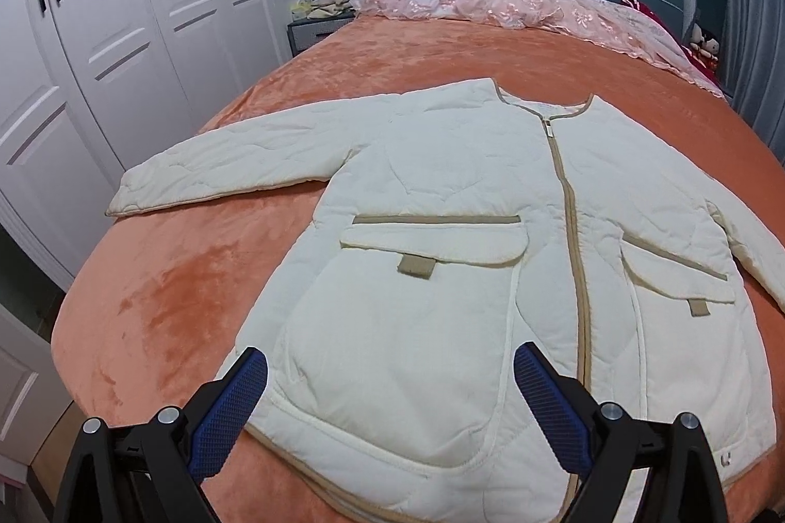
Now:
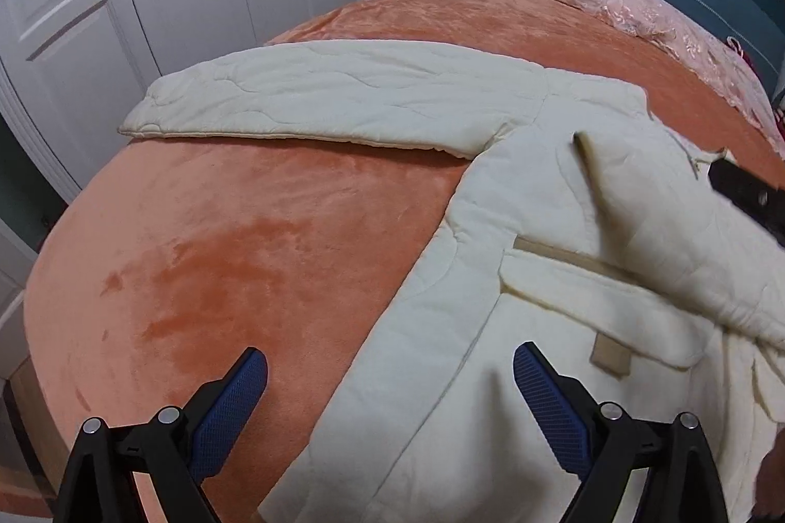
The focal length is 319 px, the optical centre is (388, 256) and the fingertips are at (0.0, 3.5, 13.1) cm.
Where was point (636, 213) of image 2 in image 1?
[449, 178]
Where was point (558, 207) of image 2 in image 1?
[384, 191]
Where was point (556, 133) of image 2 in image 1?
[392, 143]
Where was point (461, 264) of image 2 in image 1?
[316, 239]
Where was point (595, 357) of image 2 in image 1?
[402, 268]
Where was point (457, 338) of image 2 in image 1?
[310, 274]
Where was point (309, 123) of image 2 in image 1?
[232, 183]
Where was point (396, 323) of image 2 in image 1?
[278, 275]
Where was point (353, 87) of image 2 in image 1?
[258, 152]
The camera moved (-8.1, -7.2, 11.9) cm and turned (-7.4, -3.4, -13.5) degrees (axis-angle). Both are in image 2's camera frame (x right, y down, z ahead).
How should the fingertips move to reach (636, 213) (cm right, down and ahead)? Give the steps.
Match in image 1: (449, 178)
Lens distortion: too large to triangulate
Depth by eye ≈ 17.7 cm
Right of the camera ≈ 17.9 cm
Down from the camera ≈ -3.1 cm
From the fingertips = (right, down, depth) - fingertips = (17.9, -3.1, 17.7) - (0.0, 3.5, 13.1) = (17.9, -6.6, 4.6) cm
Would the fingertips close on that exact spot? no
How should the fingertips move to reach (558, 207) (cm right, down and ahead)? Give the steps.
Match in image 1: (384, 191)
Lens distortion: too large to triangulate
Depth by eye ≈ 19.6 cm
Right of the camera ≈ 11.7 cm
Down from the camera ≈ -3.4 cm
From the fingertips = (right, down, depth) - fingertips = (11.7, -3.4, 19.6) - (0.0, 3.5, 13.1) = (11.7, -6.9, 6.5) cm
Would the fingertips close on that exact spot? no
